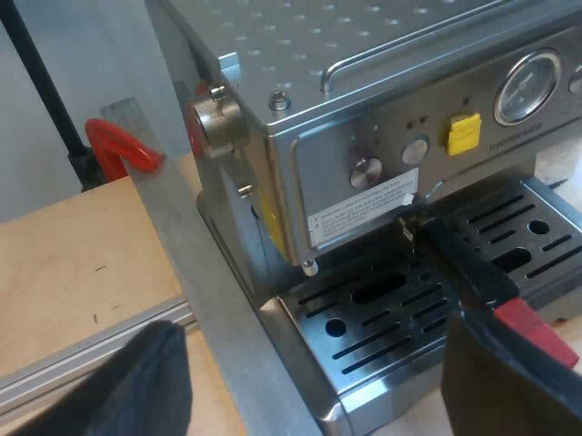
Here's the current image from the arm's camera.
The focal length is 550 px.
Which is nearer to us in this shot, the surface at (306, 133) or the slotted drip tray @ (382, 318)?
The surface at (306, 133)
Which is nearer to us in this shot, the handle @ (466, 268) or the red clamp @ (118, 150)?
The handle
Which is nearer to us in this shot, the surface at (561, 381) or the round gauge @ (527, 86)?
The surface at (561, 381)
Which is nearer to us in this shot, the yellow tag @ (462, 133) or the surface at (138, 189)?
The yellow tag @ (462, 133)
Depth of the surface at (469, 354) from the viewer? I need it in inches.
4.1 inches
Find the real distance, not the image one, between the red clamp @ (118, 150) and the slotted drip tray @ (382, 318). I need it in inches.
15.3 inches
